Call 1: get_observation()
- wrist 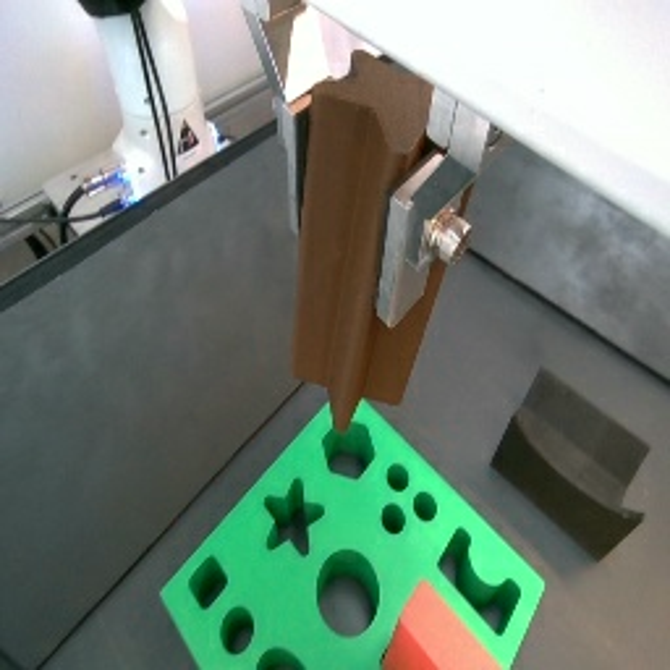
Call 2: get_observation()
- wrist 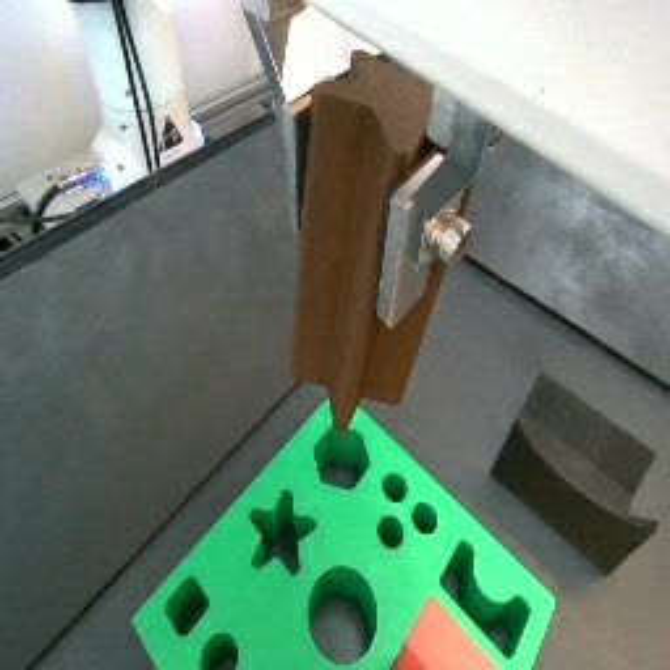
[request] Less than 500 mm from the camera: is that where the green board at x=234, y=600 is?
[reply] yep
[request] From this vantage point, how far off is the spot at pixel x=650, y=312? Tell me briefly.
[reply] About 500 mm from the camera.
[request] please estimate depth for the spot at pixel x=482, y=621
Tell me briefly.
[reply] Roughly 336 mm.
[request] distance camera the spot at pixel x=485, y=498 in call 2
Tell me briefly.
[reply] 413 mm.
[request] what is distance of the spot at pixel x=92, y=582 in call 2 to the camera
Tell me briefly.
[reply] Roughly 346 mm.
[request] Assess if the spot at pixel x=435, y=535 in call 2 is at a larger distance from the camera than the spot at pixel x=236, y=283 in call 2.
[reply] nope
